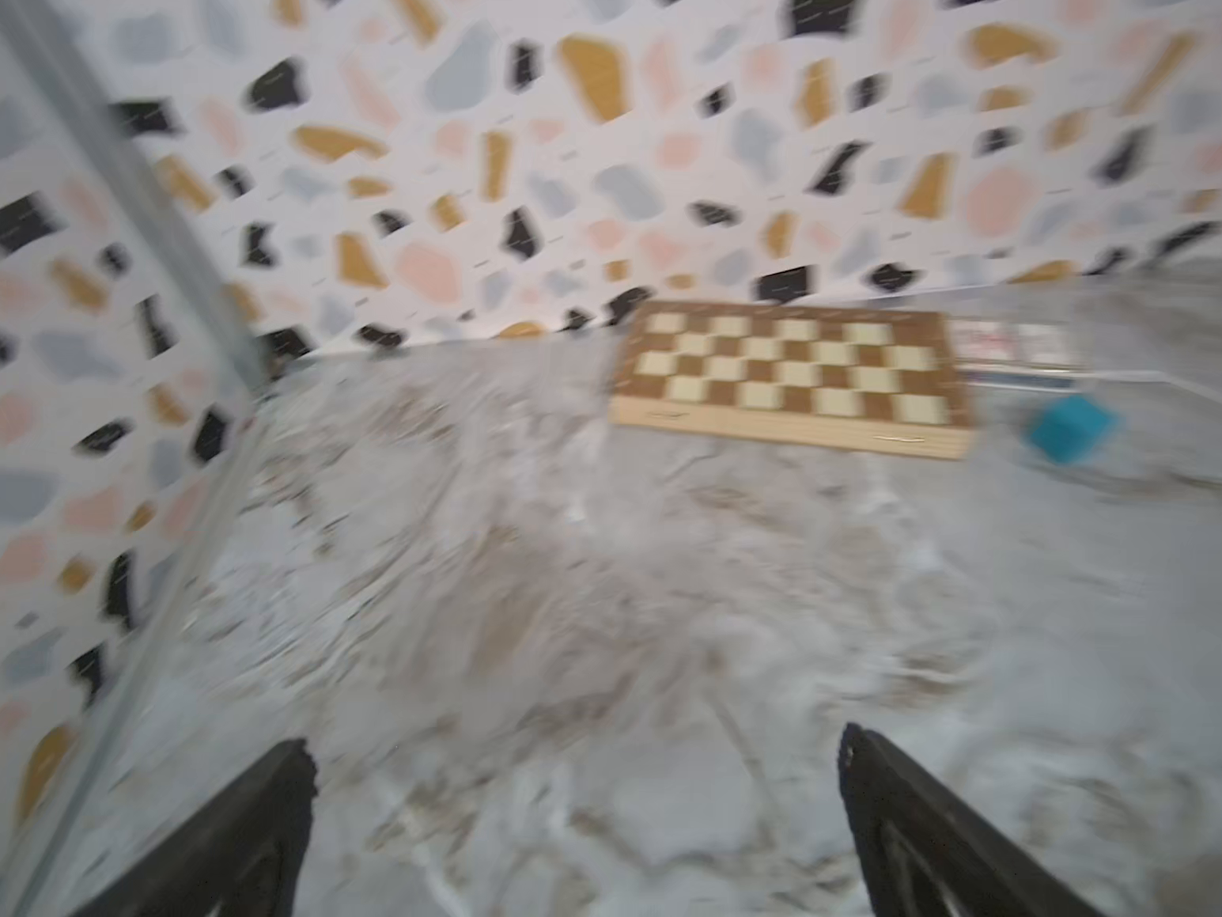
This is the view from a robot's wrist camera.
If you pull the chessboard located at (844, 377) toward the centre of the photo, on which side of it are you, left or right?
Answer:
left
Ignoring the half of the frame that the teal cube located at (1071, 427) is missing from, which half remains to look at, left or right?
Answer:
right
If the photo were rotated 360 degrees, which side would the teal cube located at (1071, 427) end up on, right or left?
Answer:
right
